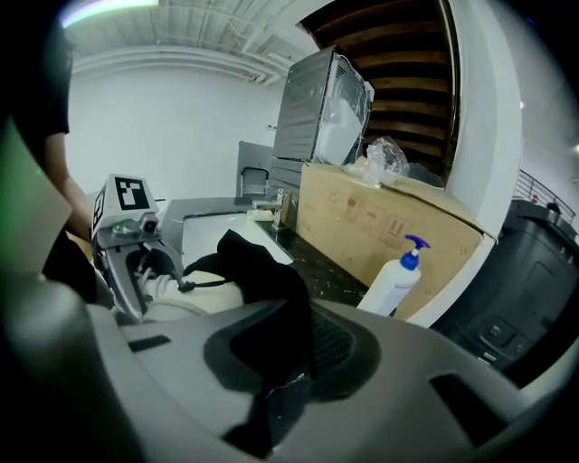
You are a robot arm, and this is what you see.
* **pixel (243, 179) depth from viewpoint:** 221.0 cm
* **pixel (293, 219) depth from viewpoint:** 58.9 cm
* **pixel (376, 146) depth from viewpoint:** 37.7 cm
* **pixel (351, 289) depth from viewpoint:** 32.9 cm
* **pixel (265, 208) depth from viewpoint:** 49.7 cm
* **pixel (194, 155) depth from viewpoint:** 167.8 cm
